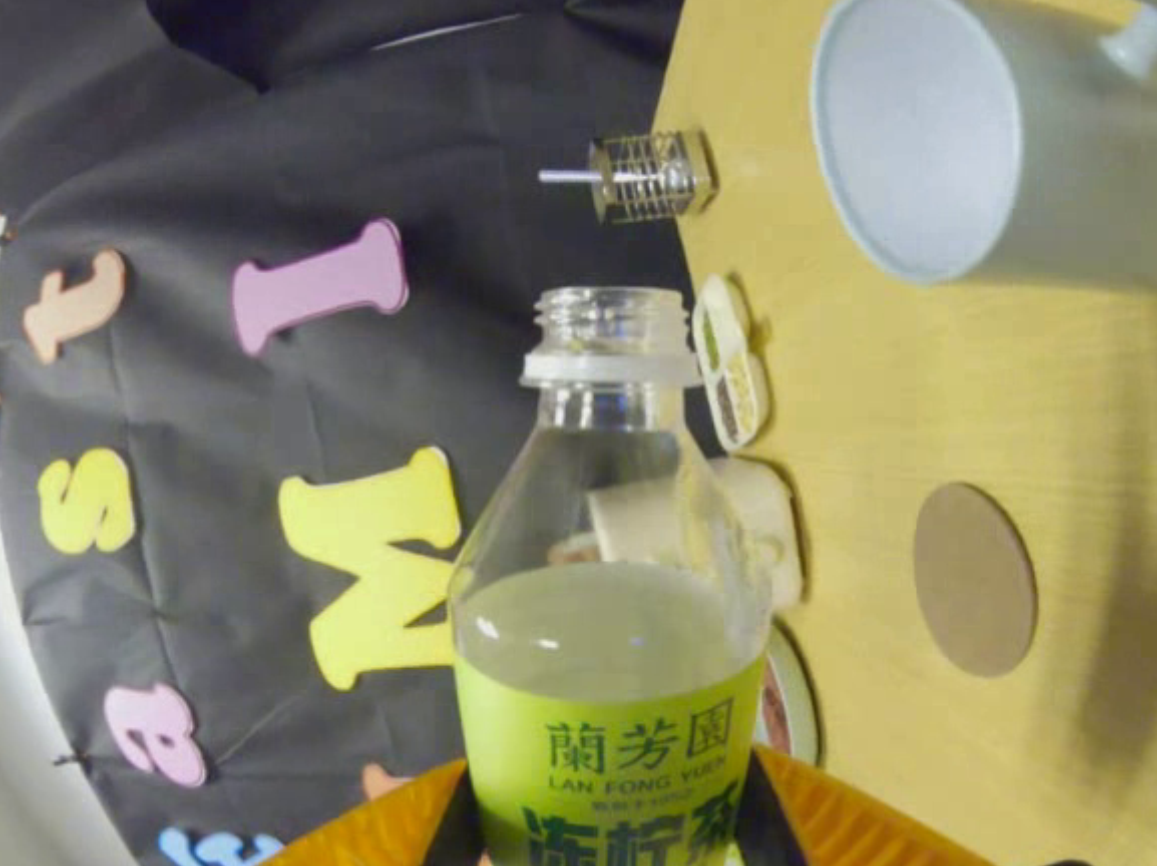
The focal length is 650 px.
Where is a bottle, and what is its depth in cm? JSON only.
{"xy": [608, 614], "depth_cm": 9.8}
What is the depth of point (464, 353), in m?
0.81
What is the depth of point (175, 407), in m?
0.80
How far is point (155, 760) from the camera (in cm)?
83.9
